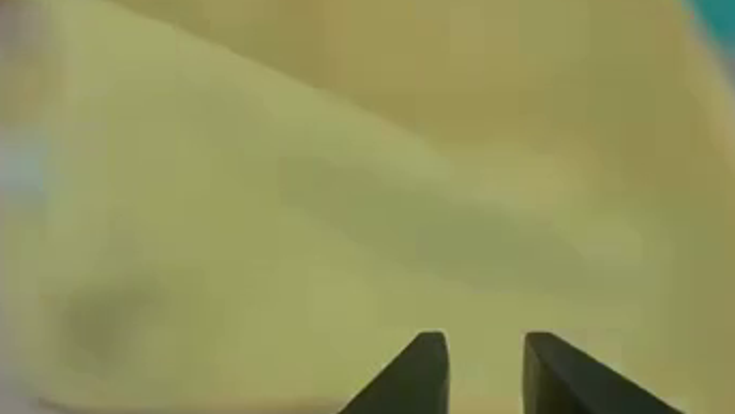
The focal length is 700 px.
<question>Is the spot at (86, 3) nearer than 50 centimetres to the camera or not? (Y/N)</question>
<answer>Y</answer>
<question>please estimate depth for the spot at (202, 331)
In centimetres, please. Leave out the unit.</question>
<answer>18.0</answer>
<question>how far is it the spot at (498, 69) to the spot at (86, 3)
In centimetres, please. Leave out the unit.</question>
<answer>13.2</answer>
